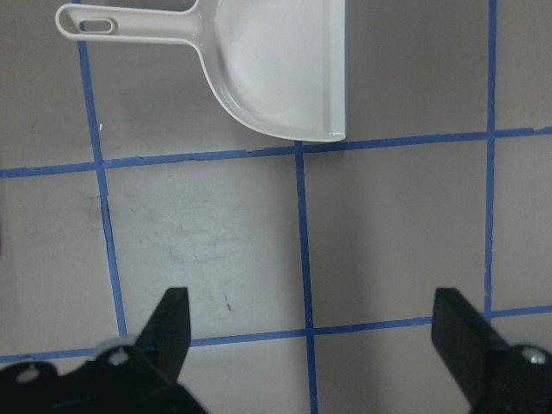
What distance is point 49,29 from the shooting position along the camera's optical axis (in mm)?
475

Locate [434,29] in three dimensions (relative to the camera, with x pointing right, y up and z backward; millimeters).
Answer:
(193, 216, -486)

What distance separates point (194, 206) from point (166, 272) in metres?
0.09

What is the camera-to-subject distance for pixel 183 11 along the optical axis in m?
0.47

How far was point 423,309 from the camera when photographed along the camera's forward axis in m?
0.51

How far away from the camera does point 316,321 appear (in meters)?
0.51

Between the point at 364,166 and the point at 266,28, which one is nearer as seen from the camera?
the point at 266,28

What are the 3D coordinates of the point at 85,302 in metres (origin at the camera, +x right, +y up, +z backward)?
(-0.237, -0.119, -0.500)

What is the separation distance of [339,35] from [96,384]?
0.45 meters

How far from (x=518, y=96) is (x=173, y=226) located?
0.46m

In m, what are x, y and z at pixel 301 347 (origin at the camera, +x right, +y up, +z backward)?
(0.033, -0.179, -0.512)

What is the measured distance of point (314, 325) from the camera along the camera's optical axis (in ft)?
1.68

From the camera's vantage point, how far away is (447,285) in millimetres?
509

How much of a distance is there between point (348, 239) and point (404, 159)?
0.400 ft

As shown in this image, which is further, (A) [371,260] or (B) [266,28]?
(A) [371,260]

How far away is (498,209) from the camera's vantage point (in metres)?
0.51

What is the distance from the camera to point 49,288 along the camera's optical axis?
0.50m

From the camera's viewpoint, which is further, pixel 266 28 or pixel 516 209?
pixel 516 209

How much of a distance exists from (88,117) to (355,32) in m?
0.34

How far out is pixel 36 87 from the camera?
0.48 metres

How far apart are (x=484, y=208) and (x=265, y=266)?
28.6cm
